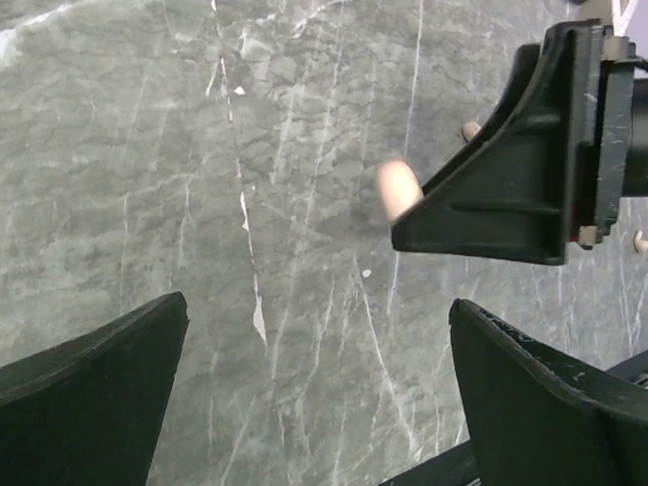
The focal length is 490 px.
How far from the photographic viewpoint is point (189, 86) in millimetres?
284

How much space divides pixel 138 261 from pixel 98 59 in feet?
0.35

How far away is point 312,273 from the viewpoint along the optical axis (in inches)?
12.12

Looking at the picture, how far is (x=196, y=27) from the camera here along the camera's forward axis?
0.29m

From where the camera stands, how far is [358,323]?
1.055 ft

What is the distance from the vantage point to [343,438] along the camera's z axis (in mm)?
298

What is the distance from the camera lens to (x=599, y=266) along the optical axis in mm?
529

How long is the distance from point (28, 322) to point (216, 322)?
0.09m

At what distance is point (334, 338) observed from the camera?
0.31 metres

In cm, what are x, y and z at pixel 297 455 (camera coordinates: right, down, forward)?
(-1.5, 12.1, 27.8)

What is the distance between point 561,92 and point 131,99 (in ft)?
0.69

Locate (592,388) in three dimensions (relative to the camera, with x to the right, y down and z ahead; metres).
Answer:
(0.044, 0.024, 0.079)

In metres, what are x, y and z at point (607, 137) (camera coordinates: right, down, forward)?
(0.118, -0.044, 0.200)

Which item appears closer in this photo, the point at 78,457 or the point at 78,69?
the point at 78,457

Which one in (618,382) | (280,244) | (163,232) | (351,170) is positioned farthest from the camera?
(351,170)

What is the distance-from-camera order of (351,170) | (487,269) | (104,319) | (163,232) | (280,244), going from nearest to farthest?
(104,319)
(163,232)
(280,244)
(351,170)
(487,269)

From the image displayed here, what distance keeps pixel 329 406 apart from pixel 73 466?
0.726 feet

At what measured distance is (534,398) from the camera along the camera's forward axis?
0.08 metres

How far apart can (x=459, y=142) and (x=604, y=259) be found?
25.4 centimetres

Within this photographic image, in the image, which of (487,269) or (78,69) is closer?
(78,69)

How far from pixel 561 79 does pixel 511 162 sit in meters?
0.04

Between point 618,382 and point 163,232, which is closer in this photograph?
point 618,382

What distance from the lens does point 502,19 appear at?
0.51 meters
